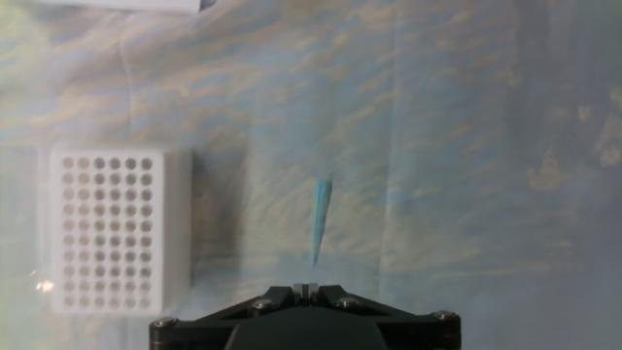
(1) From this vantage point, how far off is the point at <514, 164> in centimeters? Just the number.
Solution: 35.6
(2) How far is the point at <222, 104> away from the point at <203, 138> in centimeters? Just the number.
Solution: 3.1
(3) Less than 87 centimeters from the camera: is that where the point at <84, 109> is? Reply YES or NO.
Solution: YES.
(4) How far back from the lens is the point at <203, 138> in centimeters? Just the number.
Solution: 35.3
